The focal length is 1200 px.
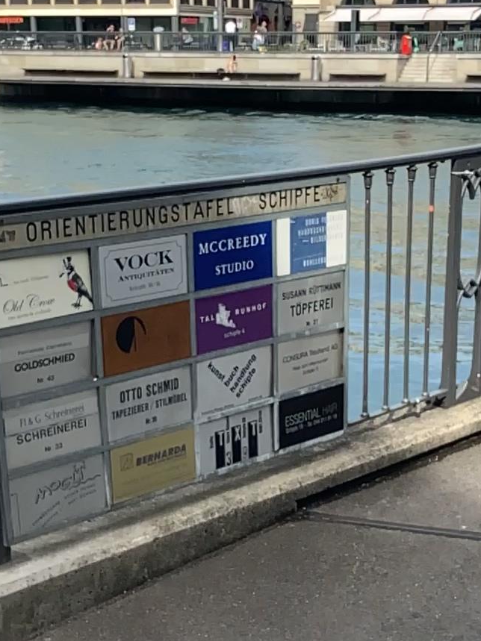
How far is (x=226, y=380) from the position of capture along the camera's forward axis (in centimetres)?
383

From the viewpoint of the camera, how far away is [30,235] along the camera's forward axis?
3.26 m

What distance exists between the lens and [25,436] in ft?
11.0

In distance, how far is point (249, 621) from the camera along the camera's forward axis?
3273 millimetres

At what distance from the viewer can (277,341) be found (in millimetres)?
3966

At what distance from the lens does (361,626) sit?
10.6ft

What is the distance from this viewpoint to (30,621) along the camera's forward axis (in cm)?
331

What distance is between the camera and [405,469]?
433cm

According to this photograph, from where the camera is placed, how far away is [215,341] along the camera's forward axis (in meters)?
3.77
